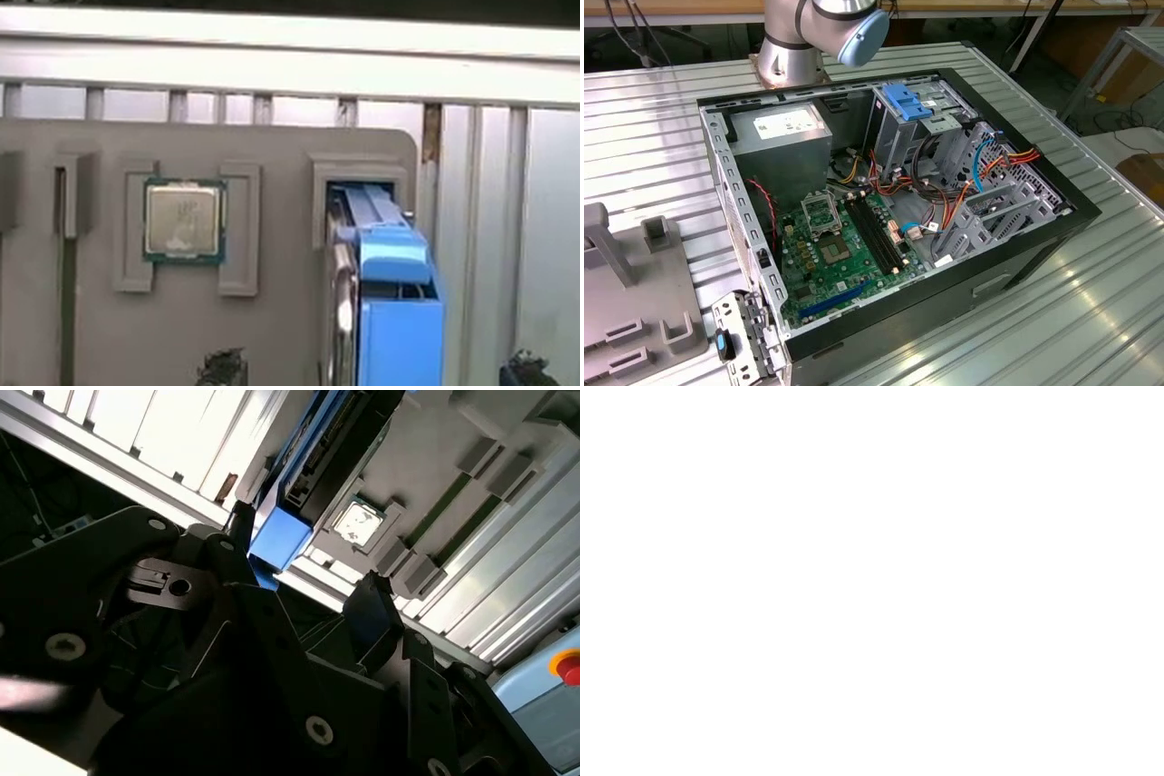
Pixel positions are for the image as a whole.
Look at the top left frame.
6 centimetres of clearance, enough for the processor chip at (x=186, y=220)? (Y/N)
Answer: Y.
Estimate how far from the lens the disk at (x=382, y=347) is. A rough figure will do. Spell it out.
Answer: Seventeen centimetres.
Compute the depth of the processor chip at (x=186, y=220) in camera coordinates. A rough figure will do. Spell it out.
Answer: Thirty-two centimetres.
